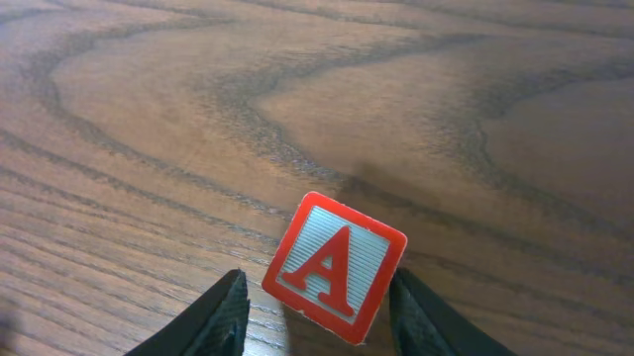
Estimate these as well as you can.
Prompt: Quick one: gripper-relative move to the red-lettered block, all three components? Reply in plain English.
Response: The red-lettered block is 0.7 cm to the right, 2.2 cm up and 0.8 cm back.

